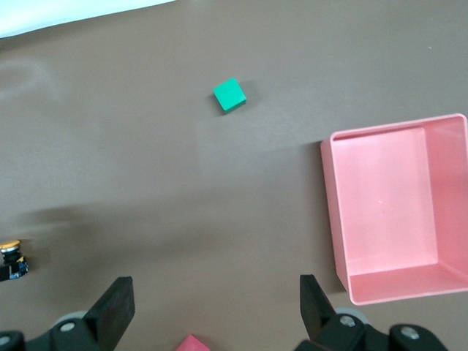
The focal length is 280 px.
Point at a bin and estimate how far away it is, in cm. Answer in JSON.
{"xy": [399, 212], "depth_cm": 60.6}
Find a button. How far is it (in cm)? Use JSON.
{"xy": [11, 260], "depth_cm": 59.4}
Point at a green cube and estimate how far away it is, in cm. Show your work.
Location: (229, 95)
Endpoints: (222, 82), (236, 107)
Span in the image = sqrt((236 - 222)**2 + (107 - 82)**2) = 29 px
True span ~ 5.5 cm
Depth = focal length * true span / span in the image = 280 * 5.5 / 29 = 53.1 cm
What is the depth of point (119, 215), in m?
0.619
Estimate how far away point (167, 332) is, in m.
0.633
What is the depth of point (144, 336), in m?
0.634
